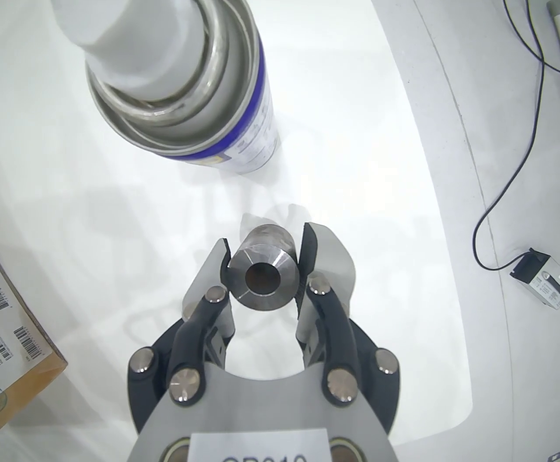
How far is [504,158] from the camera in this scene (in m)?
0.529

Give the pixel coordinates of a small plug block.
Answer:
(540, 280)

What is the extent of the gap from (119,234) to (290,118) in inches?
5.87

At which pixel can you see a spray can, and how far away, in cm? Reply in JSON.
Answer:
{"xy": [183, 87], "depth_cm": 4.1}

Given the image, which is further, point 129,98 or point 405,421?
point 405,421

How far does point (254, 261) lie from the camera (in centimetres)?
9.9

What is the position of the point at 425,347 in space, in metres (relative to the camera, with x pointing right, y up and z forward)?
(0.124, -0.092, 0.171)

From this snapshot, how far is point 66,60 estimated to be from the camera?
0.408 feet

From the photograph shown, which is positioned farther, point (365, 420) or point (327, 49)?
point (327, 49)

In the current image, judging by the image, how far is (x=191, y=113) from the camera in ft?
0.148

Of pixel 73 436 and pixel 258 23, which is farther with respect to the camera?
pixel 73 436

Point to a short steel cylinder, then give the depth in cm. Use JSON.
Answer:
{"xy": [264, 280], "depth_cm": 10.3}

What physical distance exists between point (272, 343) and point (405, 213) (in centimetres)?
14.5

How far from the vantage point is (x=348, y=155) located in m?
0.133

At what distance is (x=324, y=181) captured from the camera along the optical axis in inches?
5.44

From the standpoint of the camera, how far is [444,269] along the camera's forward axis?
0.494ft

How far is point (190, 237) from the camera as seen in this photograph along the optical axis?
0.156 metres

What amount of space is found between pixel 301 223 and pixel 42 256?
21.8 cm

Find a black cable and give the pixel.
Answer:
[514, 176]

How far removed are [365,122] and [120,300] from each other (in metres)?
0.229

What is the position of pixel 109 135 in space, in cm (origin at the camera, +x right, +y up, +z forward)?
(-11.2, 6.8, 13.8)
